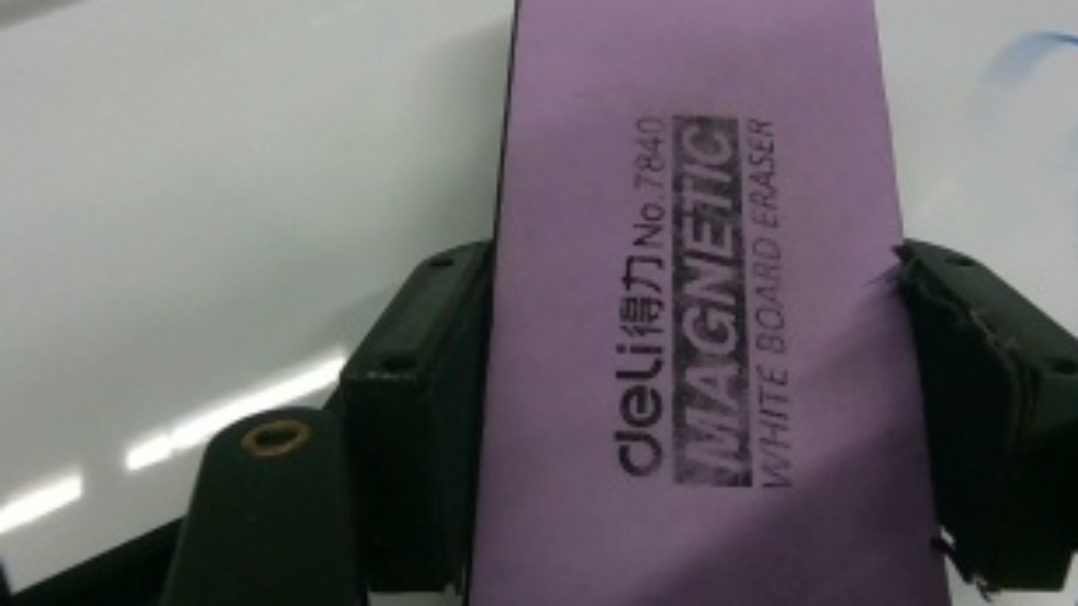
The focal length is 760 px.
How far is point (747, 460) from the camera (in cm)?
7.6
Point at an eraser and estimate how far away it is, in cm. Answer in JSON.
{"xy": [708, 562], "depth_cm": 7.3}
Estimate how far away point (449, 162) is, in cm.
12.6
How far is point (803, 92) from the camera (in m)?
0.092
